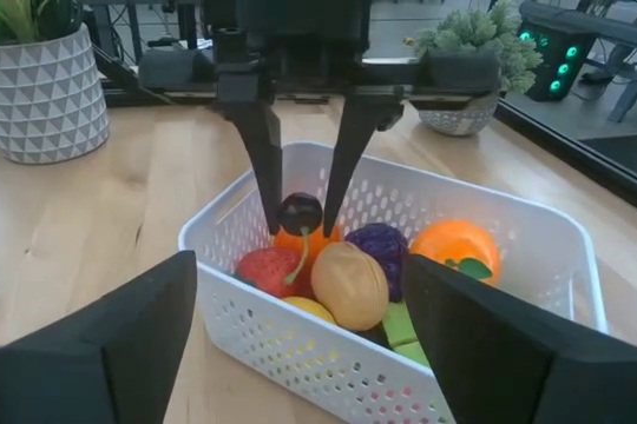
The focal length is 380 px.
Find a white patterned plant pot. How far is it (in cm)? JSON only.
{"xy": [30, 83], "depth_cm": 37.1}
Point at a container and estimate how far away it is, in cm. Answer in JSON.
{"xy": [370, 386], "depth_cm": 17.2}
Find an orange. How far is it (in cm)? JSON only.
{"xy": [454, 242], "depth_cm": 23.2}
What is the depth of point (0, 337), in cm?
25.0
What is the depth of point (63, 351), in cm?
5.3
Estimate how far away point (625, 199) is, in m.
0.39
